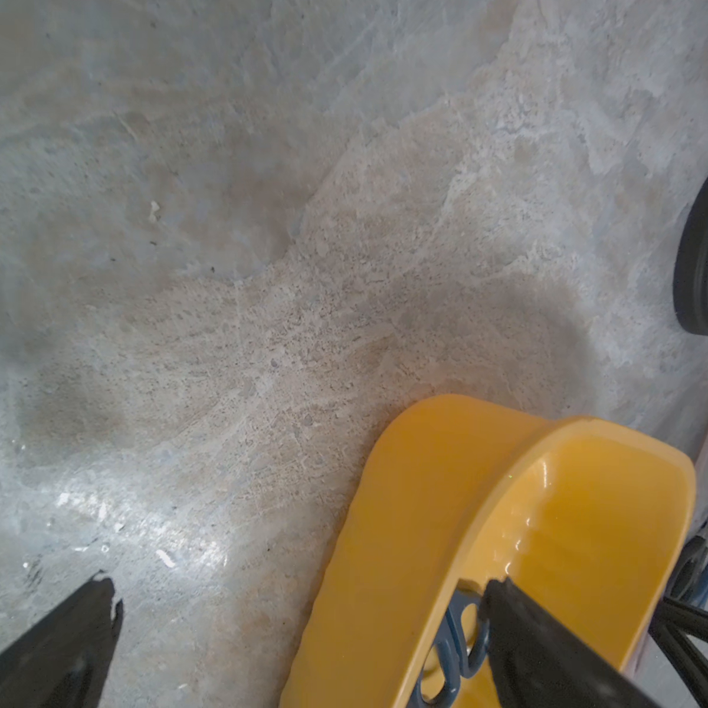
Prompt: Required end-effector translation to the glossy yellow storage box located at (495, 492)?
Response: That's 0.058 m to the right, 0.002 m up and 0.029 m forward.

